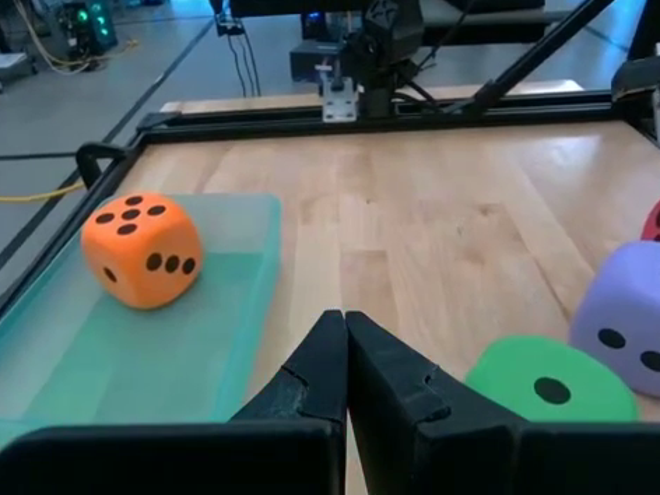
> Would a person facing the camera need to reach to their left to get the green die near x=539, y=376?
yes
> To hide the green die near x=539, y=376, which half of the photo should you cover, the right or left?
right
